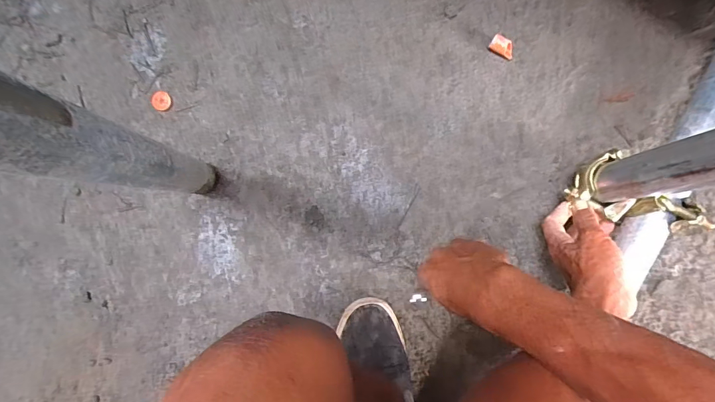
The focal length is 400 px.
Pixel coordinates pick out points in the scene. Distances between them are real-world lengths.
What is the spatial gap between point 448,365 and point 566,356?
0.290 meters

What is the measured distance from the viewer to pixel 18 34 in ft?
2.024

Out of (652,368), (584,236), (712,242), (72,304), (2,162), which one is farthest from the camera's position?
(72,304)

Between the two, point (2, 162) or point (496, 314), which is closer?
point (2, 162)

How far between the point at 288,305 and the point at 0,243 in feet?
1.451

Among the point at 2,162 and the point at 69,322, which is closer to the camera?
the point at 2,162

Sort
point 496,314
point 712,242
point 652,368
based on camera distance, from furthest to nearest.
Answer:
point 712,242
point 496,314
point 652,368

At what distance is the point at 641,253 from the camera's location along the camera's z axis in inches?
18.76

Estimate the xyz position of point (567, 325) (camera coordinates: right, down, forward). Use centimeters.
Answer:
(15.1, 9.0, 29.0)

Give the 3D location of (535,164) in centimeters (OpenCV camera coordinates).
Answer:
(24.3, -4.9, 54.8)

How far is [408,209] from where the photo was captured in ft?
1.831

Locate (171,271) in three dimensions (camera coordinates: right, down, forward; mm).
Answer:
(-267, 102, 576)

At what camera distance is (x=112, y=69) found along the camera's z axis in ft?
1.986

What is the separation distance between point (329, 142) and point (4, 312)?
1.844 feet

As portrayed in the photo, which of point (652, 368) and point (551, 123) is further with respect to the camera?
point (551, 123)

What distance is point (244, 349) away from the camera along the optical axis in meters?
0.188

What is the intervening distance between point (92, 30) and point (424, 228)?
0.579m

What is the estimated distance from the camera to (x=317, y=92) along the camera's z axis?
0.577m

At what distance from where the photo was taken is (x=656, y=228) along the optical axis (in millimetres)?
474

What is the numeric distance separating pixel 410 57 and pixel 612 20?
0.898ft

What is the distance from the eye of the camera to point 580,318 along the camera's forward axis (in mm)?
288

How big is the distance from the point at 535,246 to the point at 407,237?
173mm

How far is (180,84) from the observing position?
1.953 feet
